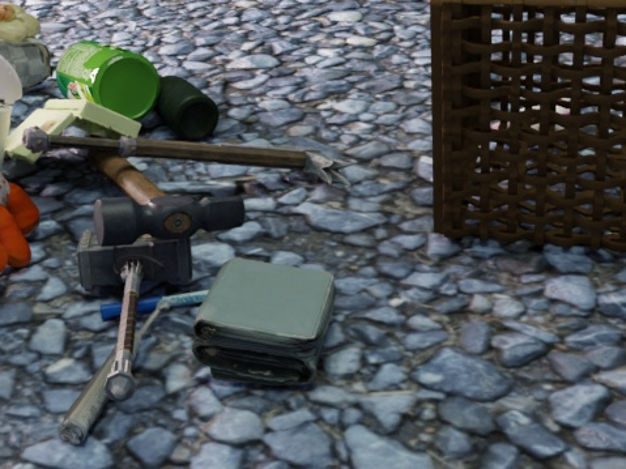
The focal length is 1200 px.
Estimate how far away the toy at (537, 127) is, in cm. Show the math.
Edges: (489, 124), (597, 127)
Physical size ≈ 11.4 cm
Apparent size = sqrt((597 - 489)^2 + (127 - 124)^2) = 108 px
Distance = focal length * physical size / apparent size = 1200 * 11.4 / 108 = 126.7 cm
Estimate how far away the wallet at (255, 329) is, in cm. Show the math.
Edges: (195, 320), (330, 320)
Physical size ≈ 10.8 cm
Apparent size = 330 - 195 = 135 px
Distance = focal length * physical size / apparent size = 1200 * 10.8 / 135 = 96.0 cm
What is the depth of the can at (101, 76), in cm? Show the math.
Edges: (58, 62), (158, 94)
Physical size ≈ 12.2 cm
Apparent size = sqrt((158 - 58)^2 + (94 - 62)^2) = 105 px
Distance = focal length * physical size / apparent size = 1200 * 12.2 / 105 = 139.4 cm
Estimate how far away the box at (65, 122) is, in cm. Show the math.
Edges: (8, 156), (141, 122)
Physical size ≈ 14.6 cm
Apparent size = sqrt((141 - 8)^2 + (156 - 122)^2) = 137 px
Distance = focal length * physical size / apparent size = 1200 * 14.6 / 137 = 127.9 cm
